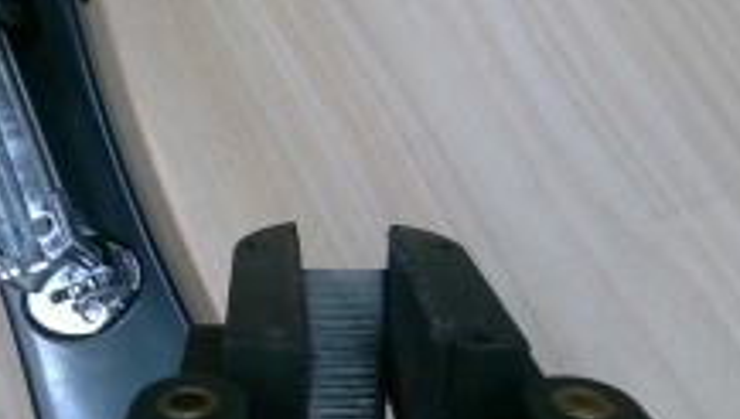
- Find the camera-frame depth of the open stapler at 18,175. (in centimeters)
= 16.6
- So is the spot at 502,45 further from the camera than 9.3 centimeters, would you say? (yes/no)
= yes
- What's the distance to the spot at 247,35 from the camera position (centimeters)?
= 20.8
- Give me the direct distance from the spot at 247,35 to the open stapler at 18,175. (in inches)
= 3.0
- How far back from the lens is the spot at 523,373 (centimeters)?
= 7.4
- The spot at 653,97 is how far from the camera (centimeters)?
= 20.5
